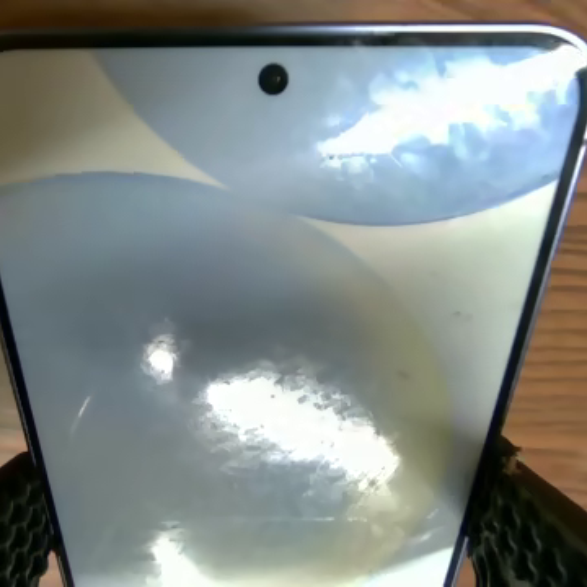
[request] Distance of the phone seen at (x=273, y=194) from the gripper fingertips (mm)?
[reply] 55
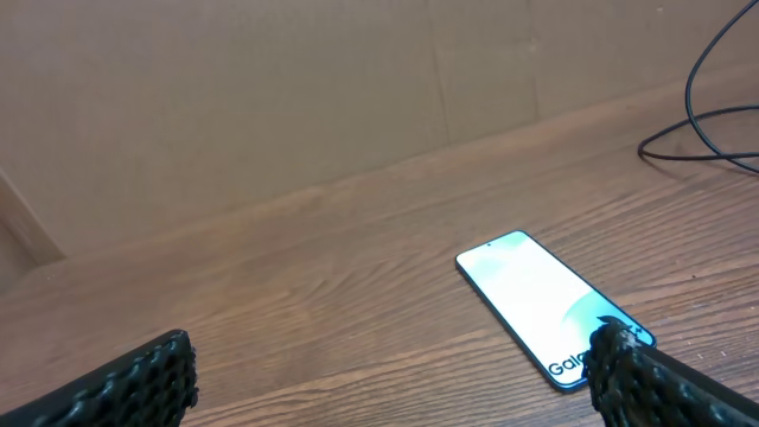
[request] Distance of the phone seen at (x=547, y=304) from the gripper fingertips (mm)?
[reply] 245
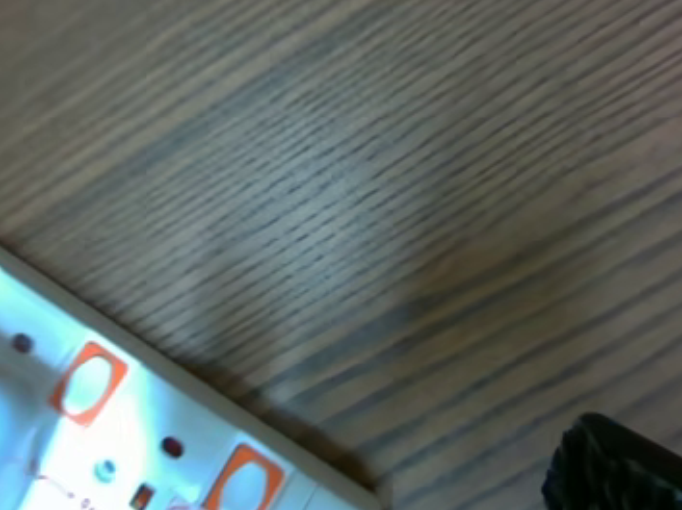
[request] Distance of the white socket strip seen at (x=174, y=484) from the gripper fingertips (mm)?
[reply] 95
